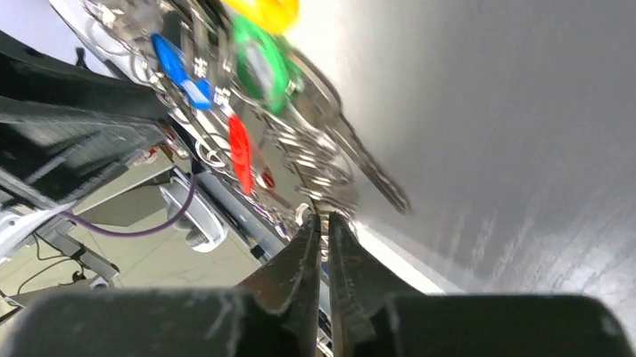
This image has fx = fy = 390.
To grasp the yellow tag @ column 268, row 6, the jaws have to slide left.
